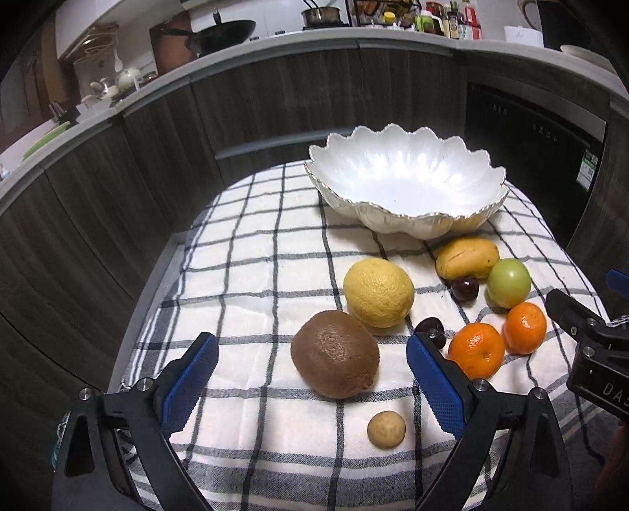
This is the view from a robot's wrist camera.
If I'm looking through this camera, how far away is the point at x=482, y=222? Report lengths in m. Number only. Answer: 0.211
The point at x=379, y=185 — depth? Report lengths in m. Number only. Answer: 0.351
Answer this for the image: the point at x=255, y=213 closer to the camera than the point at x=218, y=453? Answer: No
What's the distance to the point at x=497, y=346 from the camera position? Report lengths in m. Number only. Answer: 0.128
Which is more close to camera, the point at x=372, y=442 or the point at x=508, y=294? Answer: point at x=372, y=442
need distance the point at x=372, y=442 to the point at x=379, y=185
Report lengths in m. Number only. Answer: 0.338
Could you work out the distance between the point at x=482, y=222 and the point at x=218, y=453? Report lengths in m. Number only. Answer: 0.330
